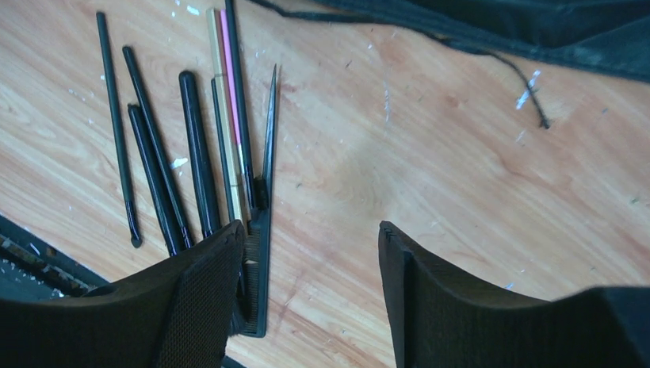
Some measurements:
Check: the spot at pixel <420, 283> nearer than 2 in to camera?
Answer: no
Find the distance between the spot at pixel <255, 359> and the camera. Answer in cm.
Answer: 27.9 cm
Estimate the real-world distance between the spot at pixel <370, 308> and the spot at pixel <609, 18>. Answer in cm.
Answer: 24.1 cm
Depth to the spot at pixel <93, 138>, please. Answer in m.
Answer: 0.242 m
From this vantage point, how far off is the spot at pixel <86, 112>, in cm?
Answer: 23.8 cm
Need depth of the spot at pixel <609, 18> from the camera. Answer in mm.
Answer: 196 mm
